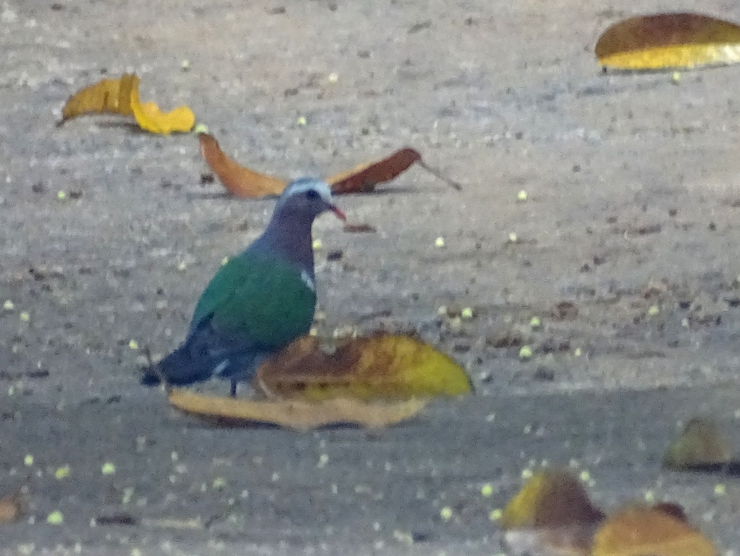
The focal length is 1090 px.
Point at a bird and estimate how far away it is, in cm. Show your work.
Position in the image: (254, 297)
Edge pixels: (184, 385), (330, 191)
Apparent span = sqrt((330 - 184)^2 + (385 - 191)^2) = 243 px
Physical span: about 20.5 cm
Depth = focal length * physical span / apparent span = 1090 * 20.5 / 243 = 92.0 cm
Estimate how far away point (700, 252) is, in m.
0.921
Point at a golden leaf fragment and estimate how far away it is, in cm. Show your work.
Position in the image: (295, 410)
Edge pixels: (172, 406), (414, 414)
Apparent span = sqrt((414 - 172)^2 + (414 - 406)^2) = 242 px
Physical span: about 20.5 cm
Depth = focal length * physical span / apparent span = 1090 * 20.5 / 242 = 92.3 cm
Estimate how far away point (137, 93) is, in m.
0.924
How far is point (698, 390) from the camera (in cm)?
91.8
